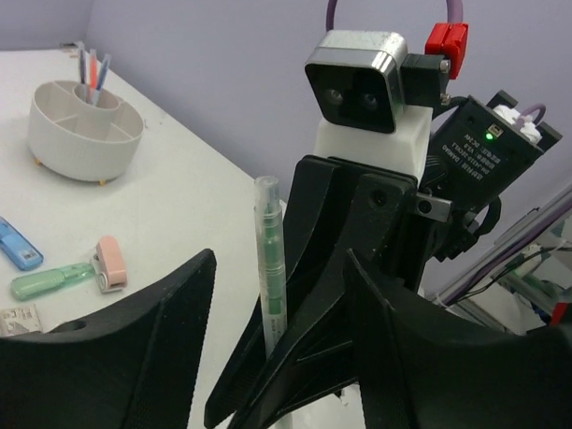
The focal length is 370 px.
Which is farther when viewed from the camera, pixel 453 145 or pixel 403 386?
pixel 453 145

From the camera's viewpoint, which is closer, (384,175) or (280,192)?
(384,175)

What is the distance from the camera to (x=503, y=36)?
584 millimetres

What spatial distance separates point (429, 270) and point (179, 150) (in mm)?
603

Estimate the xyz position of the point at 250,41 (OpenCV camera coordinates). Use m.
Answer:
(-0.072, -0.354, 0.744)

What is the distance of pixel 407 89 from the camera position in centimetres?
15.8

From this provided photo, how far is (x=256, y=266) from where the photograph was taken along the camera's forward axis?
0.63 metres

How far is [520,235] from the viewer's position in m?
0.69

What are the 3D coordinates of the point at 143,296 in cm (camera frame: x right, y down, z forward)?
(-3.7, 2.2, 9.7)

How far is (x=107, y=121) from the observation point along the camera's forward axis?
0.53m

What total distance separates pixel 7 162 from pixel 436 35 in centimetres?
57.9

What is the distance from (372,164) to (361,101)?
0.03 meters

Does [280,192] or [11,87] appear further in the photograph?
[280,192]

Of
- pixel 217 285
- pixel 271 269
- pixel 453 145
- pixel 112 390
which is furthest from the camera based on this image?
pixel 217 285

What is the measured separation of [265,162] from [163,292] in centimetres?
75.8

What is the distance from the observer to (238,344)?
152 mm

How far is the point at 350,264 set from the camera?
5.22 inches

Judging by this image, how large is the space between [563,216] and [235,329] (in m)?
0.61

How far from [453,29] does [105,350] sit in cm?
17.3

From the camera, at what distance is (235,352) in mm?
150

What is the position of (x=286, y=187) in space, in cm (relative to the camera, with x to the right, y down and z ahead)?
(0.2, -6.3, 85.0)

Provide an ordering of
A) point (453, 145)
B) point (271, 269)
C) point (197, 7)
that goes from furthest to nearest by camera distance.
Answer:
point (197, 7) > point (453, 145) > point (271, 269)

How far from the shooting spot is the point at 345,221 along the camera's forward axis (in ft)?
0.53
